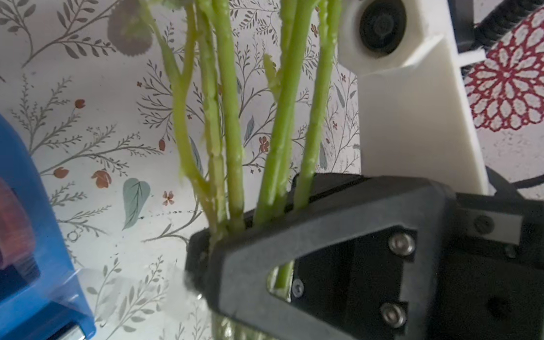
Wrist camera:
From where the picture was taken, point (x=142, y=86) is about 23.0 cm away.
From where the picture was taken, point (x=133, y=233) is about 20.2 cm away.
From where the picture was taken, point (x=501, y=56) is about 50.4 cm away.
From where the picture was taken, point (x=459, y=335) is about 10.7 cm away.
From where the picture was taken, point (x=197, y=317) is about 22.5 cm away.
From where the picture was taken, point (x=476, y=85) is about 53.0 cm away.
